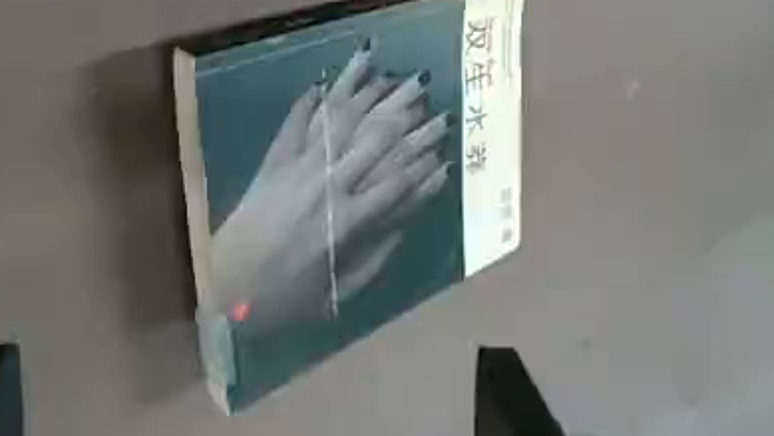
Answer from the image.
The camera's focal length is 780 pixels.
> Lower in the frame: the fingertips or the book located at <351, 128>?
the fingertips
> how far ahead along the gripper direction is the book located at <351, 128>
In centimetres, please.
19.5 cm
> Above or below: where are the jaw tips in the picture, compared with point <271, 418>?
above
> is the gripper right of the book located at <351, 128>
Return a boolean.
false
